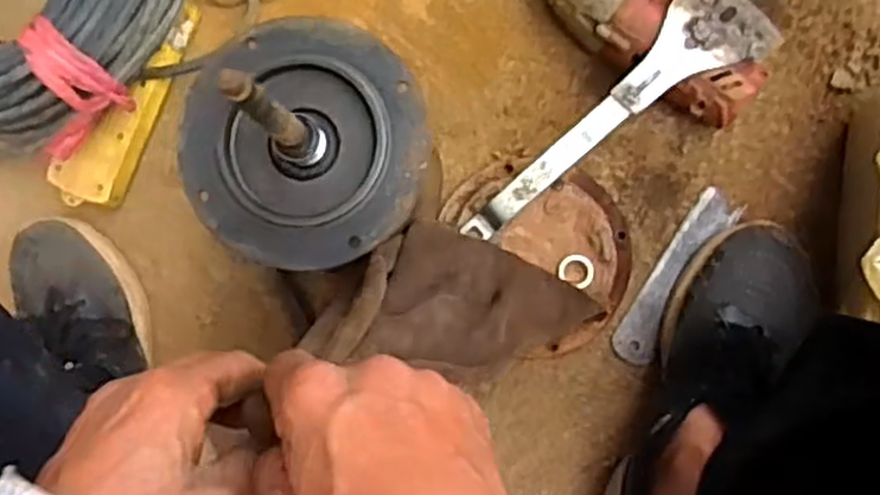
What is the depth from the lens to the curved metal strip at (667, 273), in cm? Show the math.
Edge pixels: (724, 195), (621, 361)
True size parallel to the image plane ≈ 15.7 cm
Size in the image = √((724 - 621)² + (361 - 195)²) = 195 px
Focal length ≈ 840 px
Depth = focal length × true size / size in the image = 840 × 15.7 / 195 = 67.6 cm
